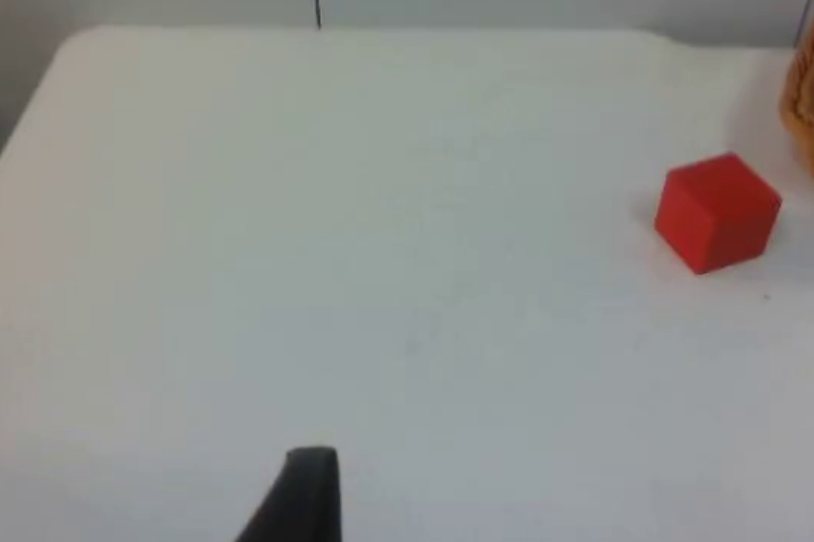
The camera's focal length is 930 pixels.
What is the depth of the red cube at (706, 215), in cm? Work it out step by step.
Real size ≈ 7.5 cm
Opposite edges: (656, 230), (778, 195)
Size in pixels = √((778 − 656)² + (230 − 195)²) = 127 px
Distance = focal length × real size / size in pixels = 930 × 7.5 / 127 = 54.9 cm
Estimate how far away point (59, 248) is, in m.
0.60
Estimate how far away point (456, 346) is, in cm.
53.2
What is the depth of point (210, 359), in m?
0.53
